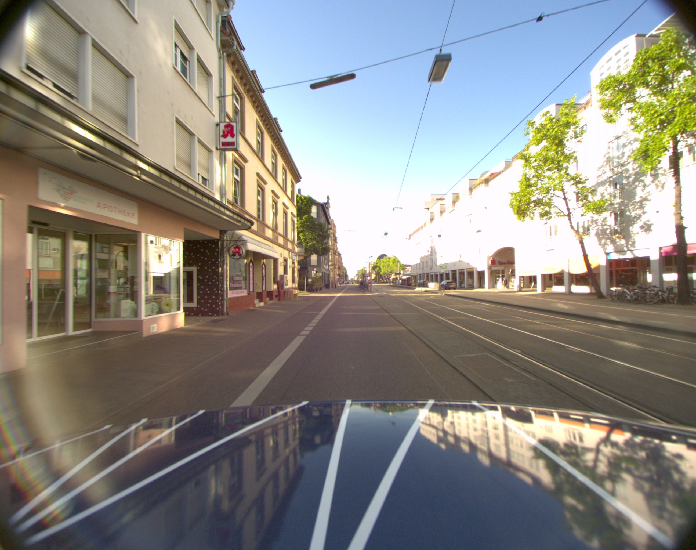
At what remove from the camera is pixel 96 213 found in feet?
17.0

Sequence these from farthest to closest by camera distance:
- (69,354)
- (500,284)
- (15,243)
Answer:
(500,284) → (69,354) → (15,243)

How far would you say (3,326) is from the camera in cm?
378

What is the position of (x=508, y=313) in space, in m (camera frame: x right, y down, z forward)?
(7.83, 1.74, 12.06)

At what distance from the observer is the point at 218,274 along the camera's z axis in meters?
9.90

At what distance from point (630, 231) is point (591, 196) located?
145 inches

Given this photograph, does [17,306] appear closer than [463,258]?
Yes

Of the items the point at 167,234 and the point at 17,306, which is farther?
the point at 167,234

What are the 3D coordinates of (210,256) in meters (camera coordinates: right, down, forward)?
(-5.59, -0.88, 9.87)

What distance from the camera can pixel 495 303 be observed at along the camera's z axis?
51.7ft

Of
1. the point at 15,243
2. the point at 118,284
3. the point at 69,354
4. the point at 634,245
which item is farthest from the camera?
the point at 634,245

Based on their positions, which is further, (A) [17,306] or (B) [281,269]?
(B) [281,269]

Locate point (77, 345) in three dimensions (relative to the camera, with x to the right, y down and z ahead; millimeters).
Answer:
(-6106, 1520, 5495)

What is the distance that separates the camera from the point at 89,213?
504 cm

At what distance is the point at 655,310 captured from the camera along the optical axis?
1255 cm

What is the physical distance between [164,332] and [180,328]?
0.62m

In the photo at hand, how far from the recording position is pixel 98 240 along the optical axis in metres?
6.29

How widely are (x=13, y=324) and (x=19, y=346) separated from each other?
37cm

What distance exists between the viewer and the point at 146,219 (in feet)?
21.1

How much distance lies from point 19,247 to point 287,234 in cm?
1697

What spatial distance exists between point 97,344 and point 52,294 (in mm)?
2686

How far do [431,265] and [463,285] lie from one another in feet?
37.0

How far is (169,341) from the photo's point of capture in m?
6.59
